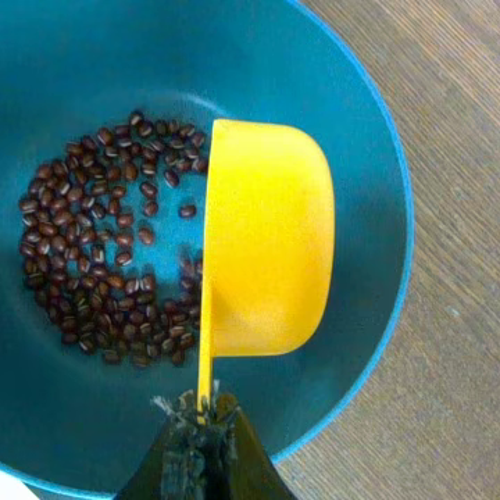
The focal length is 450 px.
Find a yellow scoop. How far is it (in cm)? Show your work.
Position in the image: (270, 189)
Endpoints: (204, 263), (330, 269)
Apparent size = √((330 - 204)² + (269 - 263)²) = 126 px
Real size ≈ 3.2 cm
Distance from the camera = focal length × real size / apparent size = 450 × 3.2 / 126 = 11.4 cm
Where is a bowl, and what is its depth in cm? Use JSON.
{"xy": [24, 71], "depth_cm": 16.4}
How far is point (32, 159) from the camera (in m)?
0.188
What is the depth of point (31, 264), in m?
0.185
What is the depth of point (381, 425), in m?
0.239
